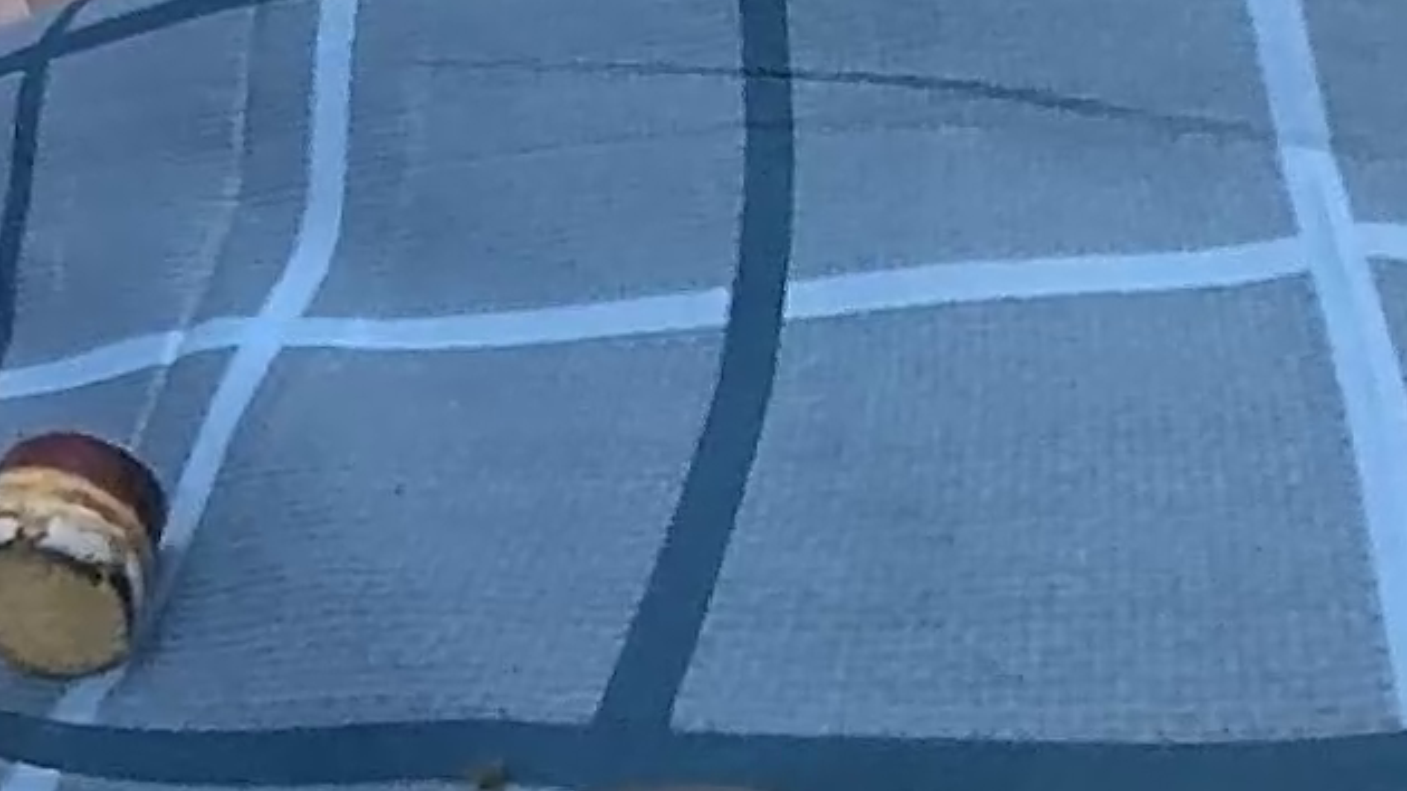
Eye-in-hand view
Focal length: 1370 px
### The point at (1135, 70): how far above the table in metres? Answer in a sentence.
It's 0.018 m up.

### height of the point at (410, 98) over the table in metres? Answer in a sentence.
Its height is 0.027 m.

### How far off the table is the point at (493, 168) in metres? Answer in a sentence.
Its height is 0.015 m.

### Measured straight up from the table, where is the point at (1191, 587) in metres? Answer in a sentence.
Its height is 0.000 m.

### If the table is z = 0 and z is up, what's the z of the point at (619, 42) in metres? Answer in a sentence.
Its height is 0.030 m.

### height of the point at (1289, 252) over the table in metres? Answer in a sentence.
It's 0.000 m up.

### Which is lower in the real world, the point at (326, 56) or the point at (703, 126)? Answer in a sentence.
It's the point at (703, 126).

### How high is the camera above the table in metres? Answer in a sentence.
It's 0.136 m up.

